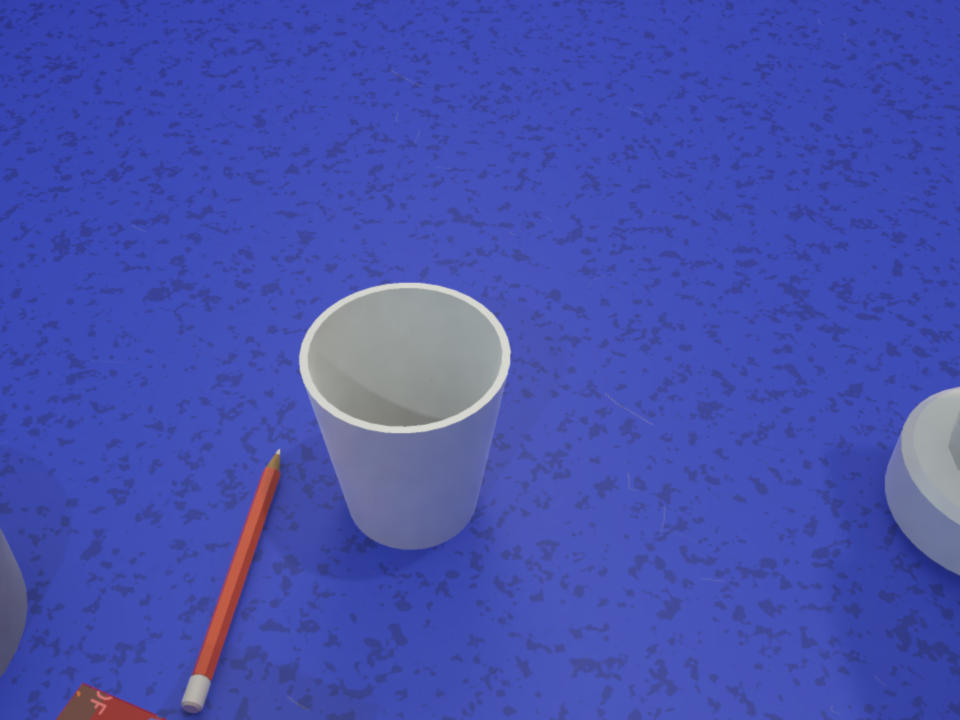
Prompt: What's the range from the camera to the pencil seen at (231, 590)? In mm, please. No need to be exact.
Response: about 465 mm

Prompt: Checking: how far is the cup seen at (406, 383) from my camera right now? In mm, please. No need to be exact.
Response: about 500 mm

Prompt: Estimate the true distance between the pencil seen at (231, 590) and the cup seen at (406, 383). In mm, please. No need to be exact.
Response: about 110 mm

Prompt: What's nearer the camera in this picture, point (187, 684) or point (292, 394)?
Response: point (187, 684)

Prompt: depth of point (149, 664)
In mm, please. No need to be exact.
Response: about 450 mm

